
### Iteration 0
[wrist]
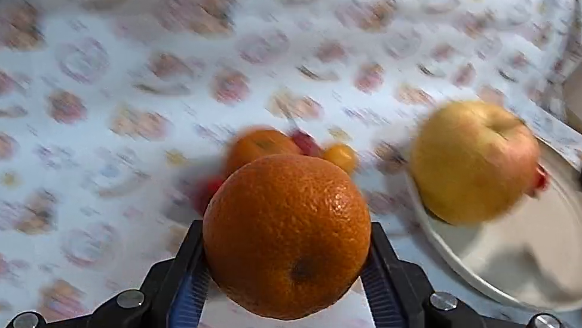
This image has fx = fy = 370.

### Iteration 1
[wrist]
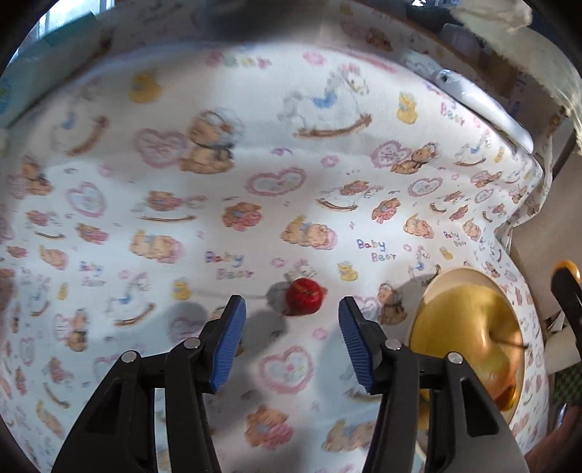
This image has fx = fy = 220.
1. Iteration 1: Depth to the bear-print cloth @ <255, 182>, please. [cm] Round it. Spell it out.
Thirteen centimetres.
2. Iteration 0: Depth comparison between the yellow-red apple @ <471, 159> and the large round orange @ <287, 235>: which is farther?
The yellow-red apple.
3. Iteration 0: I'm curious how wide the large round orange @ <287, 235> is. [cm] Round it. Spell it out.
Five centimetres.
